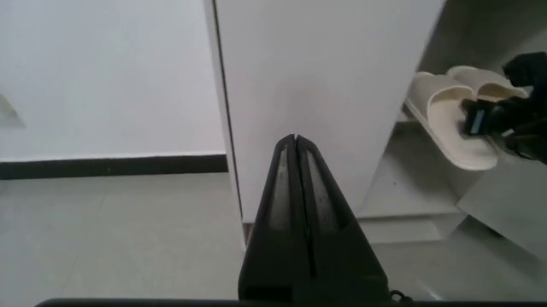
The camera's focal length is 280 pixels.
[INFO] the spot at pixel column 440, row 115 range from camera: 41 centimetres
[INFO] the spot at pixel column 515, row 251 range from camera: 66 centimetres
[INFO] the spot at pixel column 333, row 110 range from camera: 36 centimetres
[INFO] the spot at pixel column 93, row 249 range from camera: 64 centimetres
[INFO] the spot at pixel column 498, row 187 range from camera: 49 centimetres
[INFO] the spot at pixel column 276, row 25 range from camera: 28 centimetres
